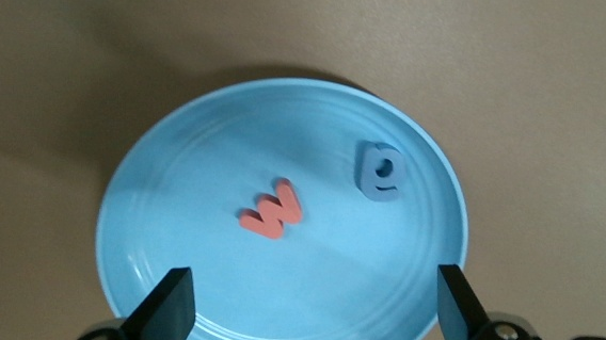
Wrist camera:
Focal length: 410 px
1. Homework: given the wrist camera view, must the robot's hand move up or down to point directly at the blue plate at pixel column 191, row 161?
Go up to aim at the blue plate at pixel column 191, row 161.
2. What's the hand-relative offset to the small blue letter at pixel column 378, row 172?
1.2 inches to the right, 0.9 inches up and 2.7 inches forward, relative to the hand.
3. How far forward until the jaws are level with the blue plate at pixel column 191, row 161?
Approx. 2.3 inches.
4. Test item: indicate whether the blue plate at pixel column 191, row 161 is located left or right of the gripper.
Left for the blue plate at pixel column 191, row 161.
